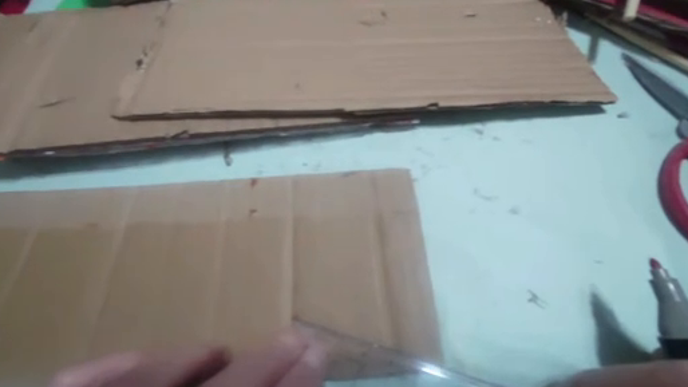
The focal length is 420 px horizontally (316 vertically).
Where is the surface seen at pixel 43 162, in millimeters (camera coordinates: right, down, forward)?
(-185, -26, 247)

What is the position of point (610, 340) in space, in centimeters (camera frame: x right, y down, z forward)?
(9.7, 7.1, 16.4)

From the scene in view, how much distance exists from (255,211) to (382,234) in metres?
0.06

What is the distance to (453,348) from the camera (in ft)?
0.54

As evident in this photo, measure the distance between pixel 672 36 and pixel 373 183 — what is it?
199 mm

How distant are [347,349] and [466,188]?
0.11 meters

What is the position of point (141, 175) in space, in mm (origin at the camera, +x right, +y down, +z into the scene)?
(-115, -14, 230)

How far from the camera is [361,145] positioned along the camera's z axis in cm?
22.8

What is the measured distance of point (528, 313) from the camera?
6.74 inches

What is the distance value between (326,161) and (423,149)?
0.05 meters

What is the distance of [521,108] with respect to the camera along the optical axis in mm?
217

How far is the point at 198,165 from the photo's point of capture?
0.760 ft

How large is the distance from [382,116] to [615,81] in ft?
0.45

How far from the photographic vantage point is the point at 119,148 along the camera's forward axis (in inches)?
8.67

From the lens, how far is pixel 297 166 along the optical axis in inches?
8.85

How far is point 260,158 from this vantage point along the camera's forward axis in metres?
0.23

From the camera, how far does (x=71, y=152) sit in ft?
0.72

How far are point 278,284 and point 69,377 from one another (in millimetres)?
80
